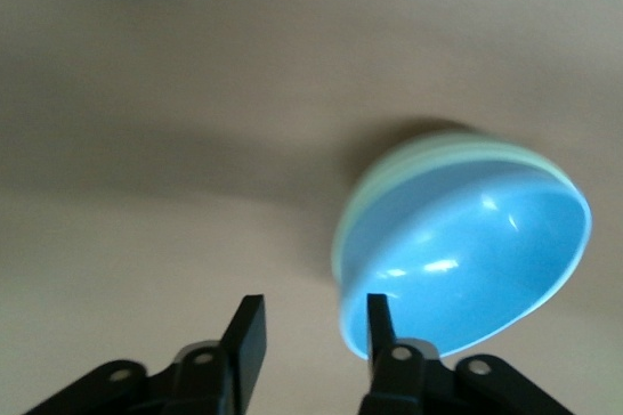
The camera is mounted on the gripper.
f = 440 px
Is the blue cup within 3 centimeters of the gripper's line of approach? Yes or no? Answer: no
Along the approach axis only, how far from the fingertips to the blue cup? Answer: 10.4 centimeters
